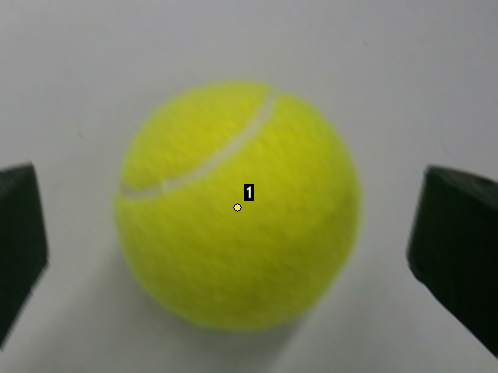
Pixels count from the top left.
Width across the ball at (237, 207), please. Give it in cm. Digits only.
6.0
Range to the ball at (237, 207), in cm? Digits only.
9.0
